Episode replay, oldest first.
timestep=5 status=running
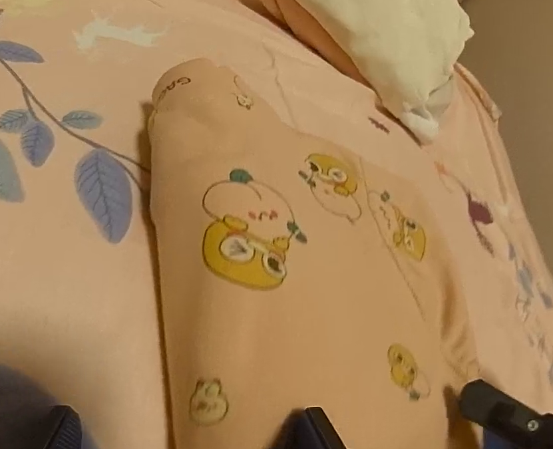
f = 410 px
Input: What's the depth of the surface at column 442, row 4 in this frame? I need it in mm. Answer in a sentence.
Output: From where the picture was taken, the surface at column 442, row 4 is about 434 mm away.
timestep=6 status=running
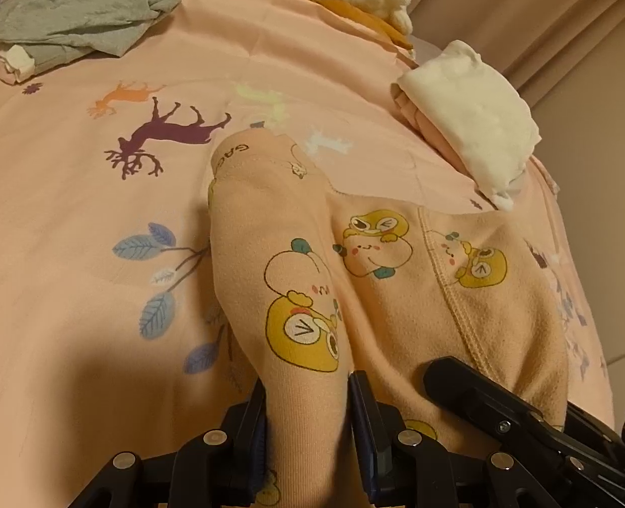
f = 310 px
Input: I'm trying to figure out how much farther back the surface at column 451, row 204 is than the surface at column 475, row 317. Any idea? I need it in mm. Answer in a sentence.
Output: From the viewpoint, the surface at column 451, row 204 is farther than the surface at column 475, row 317 by approximately 264 mm.
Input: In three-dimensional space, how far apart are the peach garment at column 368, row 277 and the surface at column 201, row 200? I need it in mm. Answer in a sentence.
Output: As the crow flies, the peach garment at column 368, row 277 to the surface at column 201, row 200 is 130 mm.
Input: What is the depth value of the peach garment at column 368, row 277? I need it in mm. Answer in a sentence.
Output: The camera is separated from the peach garment at column 368, row 277 by 140 mm.
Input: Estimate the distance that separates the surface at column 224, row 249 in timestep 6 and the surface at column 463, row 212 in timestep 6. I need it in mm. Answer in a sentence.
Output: In the real scene, the surface at column 224, row 249 in timestep 6 and the surface at column 463, row 212 in timestep 6 are separated by 363 mm, point to point.
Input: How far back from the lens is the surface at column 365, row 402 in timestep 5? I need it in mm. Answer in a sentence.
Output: The estimated depth of the surface at column 365, row 402 in timestep 5 from the camera is 136 mm.
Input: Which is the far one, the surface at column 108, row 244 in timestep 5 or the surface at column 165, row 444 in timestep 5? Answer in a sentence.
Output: Of the surface at column 108, row 244 in timestep 5 and the surface at column 165, row 444 in timestep 5, the more distant from the viewpoint is the surface at column 108, row 244 in timestep 5.
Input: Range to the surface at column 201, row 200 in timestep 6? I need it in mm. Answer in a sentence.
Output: In camera coordinates, the surface at column 201, row 200 in timestep 6 has a depth of 203 mm.
